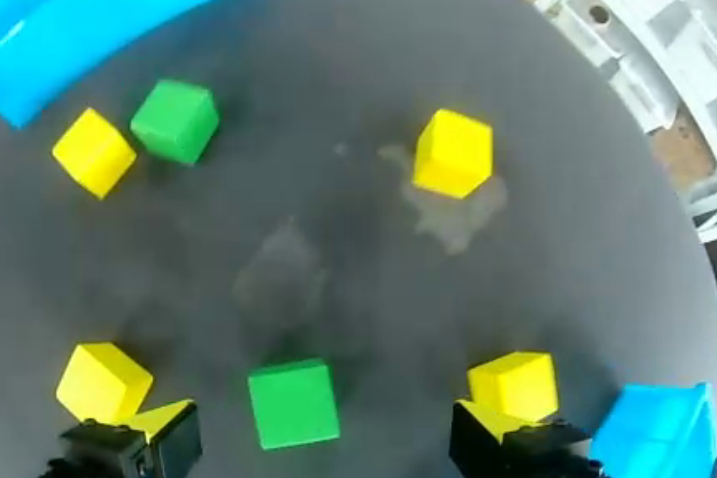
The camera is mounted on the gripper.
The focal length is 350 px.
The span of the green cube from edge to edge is three centimetres.
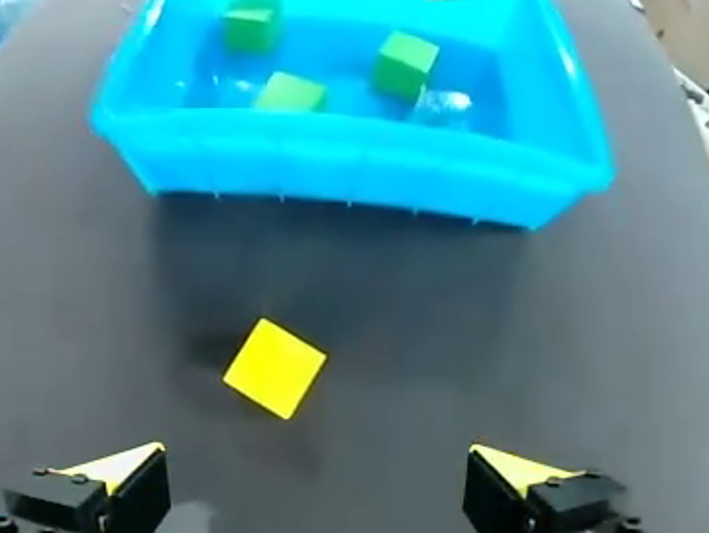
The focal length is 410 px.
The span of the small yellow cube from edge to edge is three centimetres.
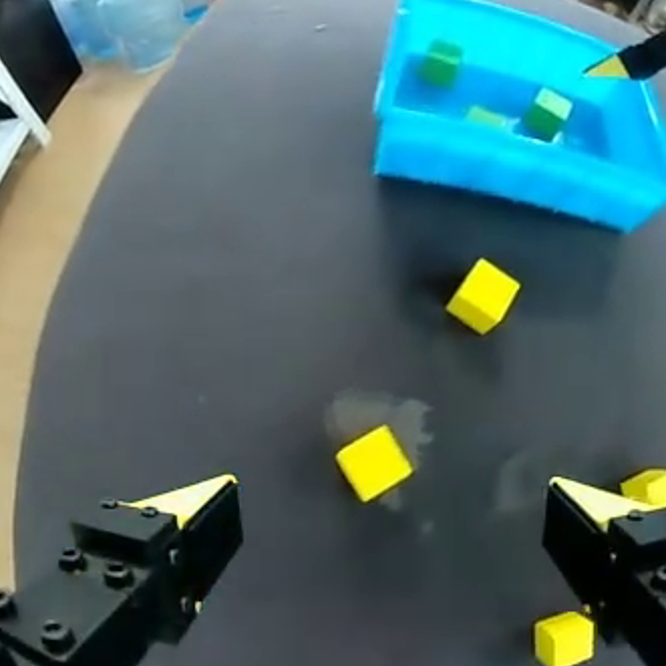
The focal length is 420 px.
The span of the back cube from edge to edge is three centimetres.
